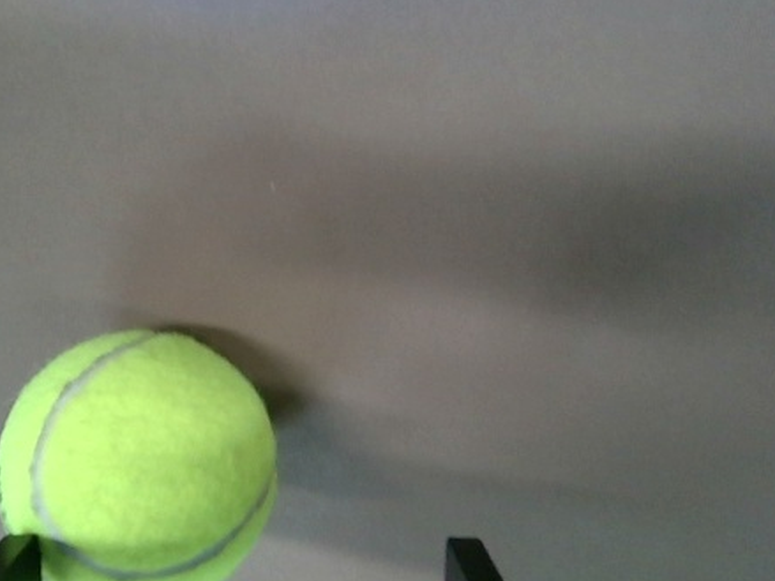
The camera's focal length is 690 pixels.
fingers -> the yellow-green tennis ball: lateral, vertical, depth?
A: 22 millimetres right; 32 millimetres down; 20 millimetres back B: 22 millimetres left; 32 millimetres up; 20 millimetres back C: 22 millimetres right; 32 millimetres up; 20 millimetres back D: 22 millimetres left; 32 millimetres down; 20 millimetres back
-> B
